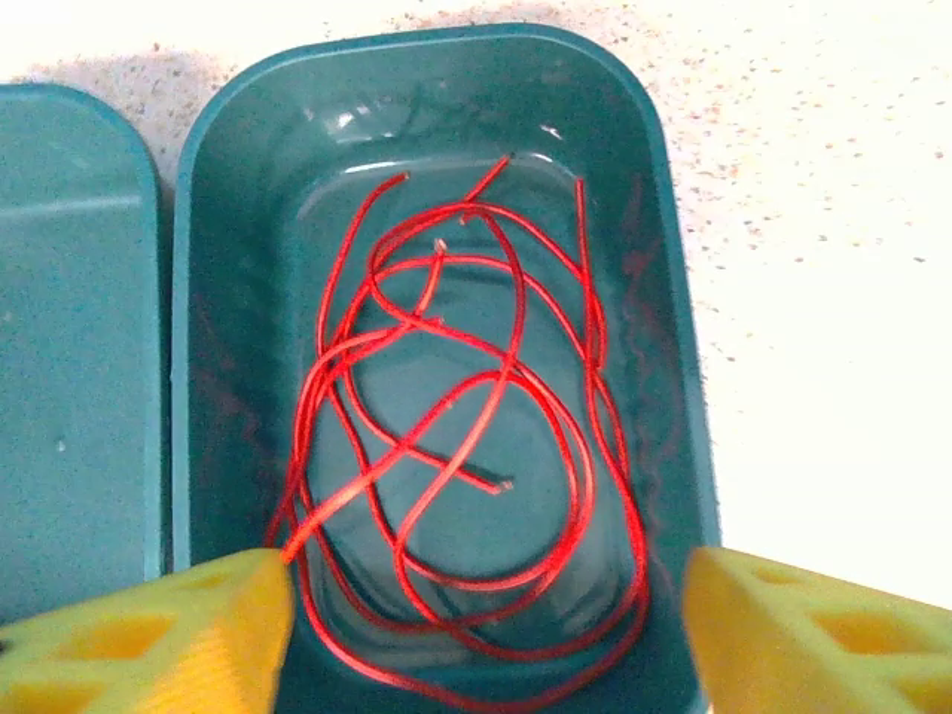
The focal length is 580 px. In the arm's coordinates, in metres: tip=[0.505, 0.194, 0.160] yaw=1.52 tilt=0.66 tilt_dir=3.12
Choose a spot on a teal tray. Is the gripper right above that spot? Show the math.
Teal tray: pixel (84, 313)
Going straight down, the gripper lands at: (495, 520)
Offset right in the image ≈ -0.180 m
Offset up in the image ≈ 0.090 m
Image right, in the arm's axes = (cos(yaw), sin(yaw)) = (cos(1.52), sin(1.52)) = (0.051, 0.999)
Image up, in the arm's axes = (-sin(yaw), cos(yaw)) = (-0.999, 0.051)
Move = offset right × image right + offset up × image up = -0.180 × (0.051, 0.999) + 0.090 × (-0.999, 0.051) = (-0.099, -0.175) m
Target = tip + move = (0.505, 0.194) + (-0.099, -0.175) = (0.406, 0.019) m
Length of the move = √((-0.099)² + (-0.175)²) = 0.201 m
Lined up (within 0.02 m)? 0.201 ≥ 0.02, so no
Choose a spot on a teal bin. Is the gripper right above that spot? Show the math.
Teal bin: pixel (286, 152)
Going straight down, the gripper lands at: (495, 520)
Offset right in the image ≈ -0.080 m
Offset up in the image ≈ 0.145 m
Image right, in the arm's axes = (cos(yaw), sin(yaw)) = (cos(1.52), sin(1.52)) = (0.051, 0.999)
Image up, in the arm's axes = (-sin(yaw), cos(yaw)) = (-0.999, 0.051)
Move = offset right × image right + offset up × image up = -0.080 × (0.051, 0.999) + 0.145 × (-0.999, 0.051) = (-0.149, -0.073) m
Target = tip + move = (0.505, 0.194) + (-0.149, -0.073) = (0.356, 0.121) m
Length of the move = √((-0.149)² + (-0.073)²) = 0.166 m
Lined up (within 0.02 m)? 0.166 ≥ 0.02, so no
